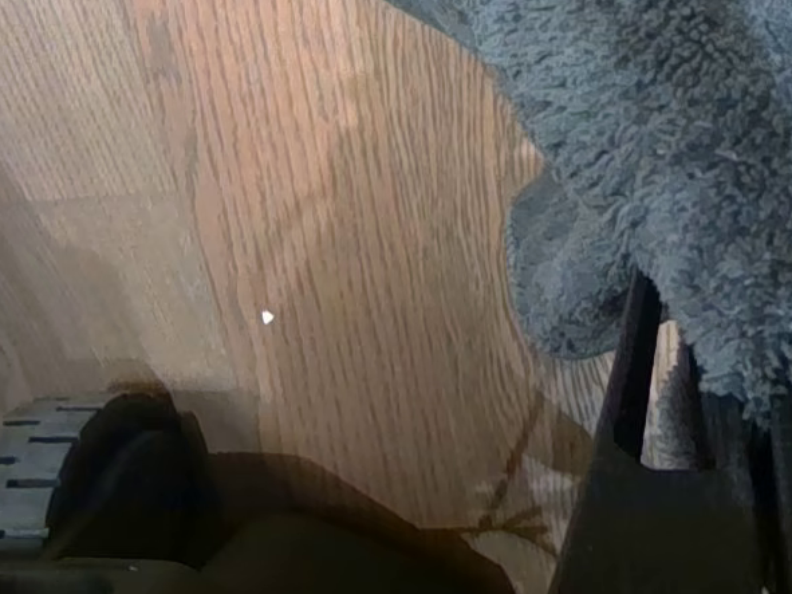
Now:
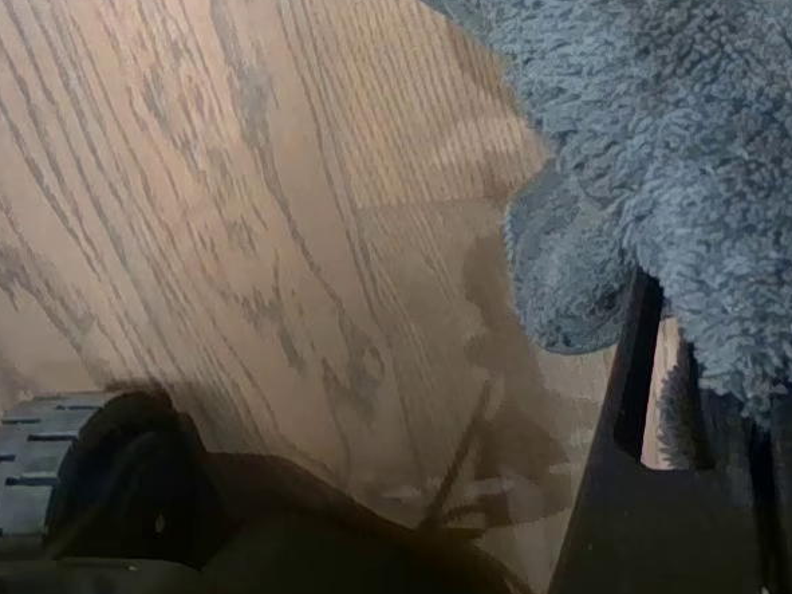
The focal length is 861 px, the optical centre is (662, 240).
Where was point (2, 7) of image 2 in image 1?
out of view
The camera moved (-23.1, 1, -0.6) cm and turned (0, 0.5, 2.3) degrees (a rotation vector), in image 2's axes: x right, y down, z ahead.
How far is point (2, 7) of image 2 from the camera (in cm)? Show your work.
Match in image 1: out of view, so can't triangulate
Estimated depth: about 43.6 cm
